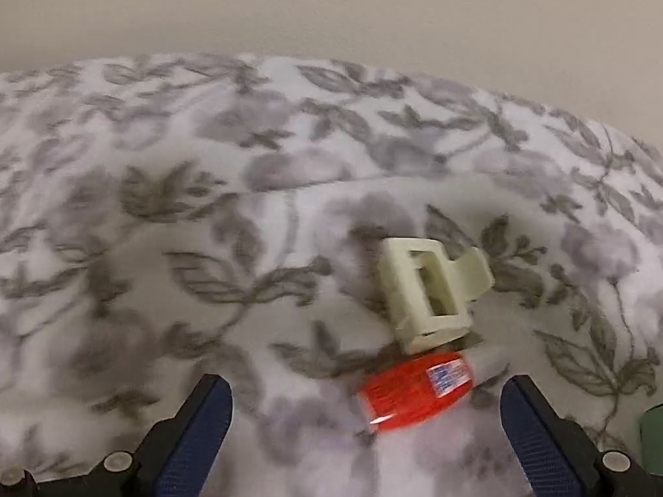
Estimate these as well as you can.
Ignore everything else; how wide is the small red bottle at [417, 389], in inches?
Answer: Approx. 1.0 inches.
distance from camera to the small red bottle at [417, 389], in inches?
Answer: Approx. 6.6 inches.
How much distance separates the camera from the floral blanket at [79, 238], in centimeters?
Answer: Approx. 21.1 centimeters.
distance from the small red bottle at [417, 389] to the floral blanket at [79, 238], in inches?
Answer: Approx. 8.8 inches.
